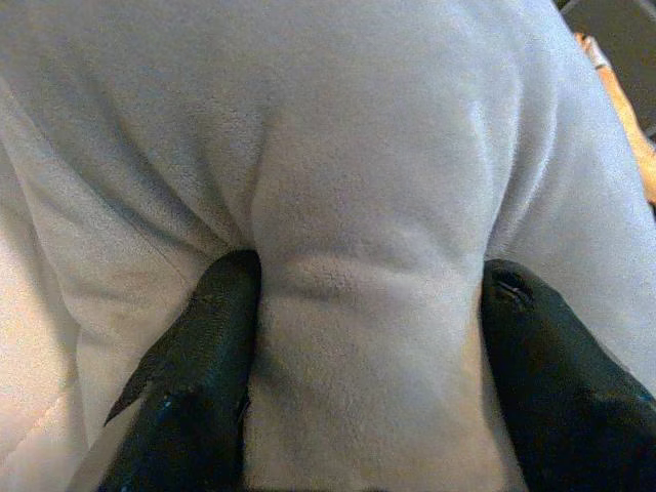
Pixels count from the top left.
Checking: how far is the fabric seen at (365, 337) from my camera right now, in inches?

roughly 2.8 inches

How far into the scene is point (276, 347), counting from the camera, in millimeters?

roughly 78 millimeters

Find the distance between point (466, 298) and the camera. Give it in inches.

roughly 3.2 inches

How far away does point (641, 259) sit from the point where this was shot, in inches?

roughly 4.2 inches

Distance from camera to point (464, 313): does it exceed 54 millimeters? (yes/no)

yes

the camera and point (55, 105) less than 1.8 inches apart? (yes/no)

no

